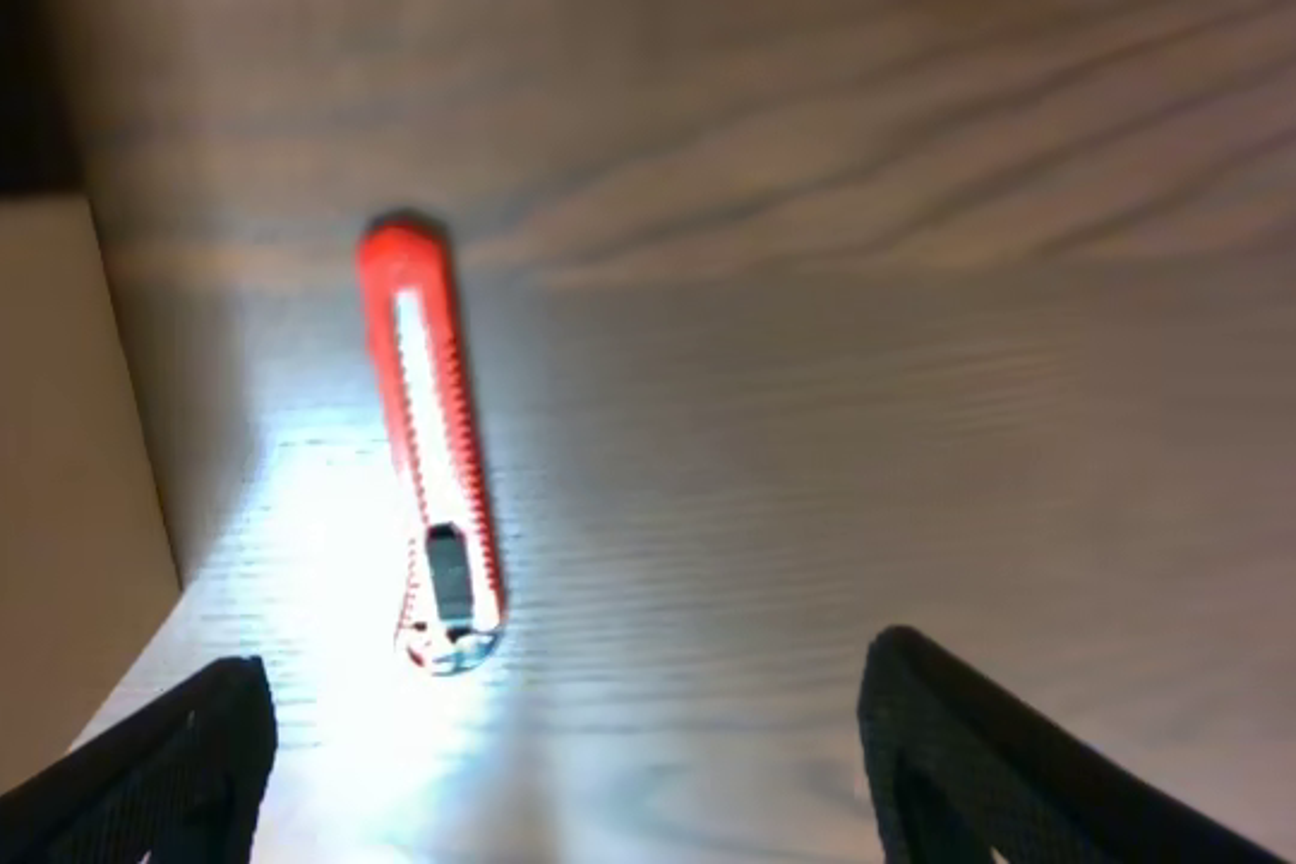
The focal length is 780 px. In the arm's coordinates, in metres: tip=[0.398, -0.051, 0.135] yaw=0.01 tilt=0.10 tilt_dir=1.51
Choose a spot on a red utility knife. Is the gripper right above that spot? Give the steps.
Red utility knife: at (454, 596)
Going straight down, the gripper lands at: (539, 382)
Error right in the picture ~ -0.028 m
Error up in the picture ~ -0.075 m
Picture right, in the arm's axes = (cos(yaw), sin(yaw)) = (cos(0.01), sin(0.01)) = (1.000, 0.010)
Picture up, in the arm's axes = (-sin(yaw), cos(yaw)) = (-0.010, 1.000)
Move = error right * picture right + error up * picture up = -0.028 * (1.000, 0.010) + (-0.075) * (-0.010, 1.000) = (-0.027, -0.075) m
Goal = tip + move = (0.398, -0.051) + (-0.027, -0.075) = (0.371, -0.126) m
Length of the move = sqrt((-0.027)**2 + (-0.075)**2) = 0.080 m
Lined up (within 0.02 m)? 0.080 >= 0.02, so no
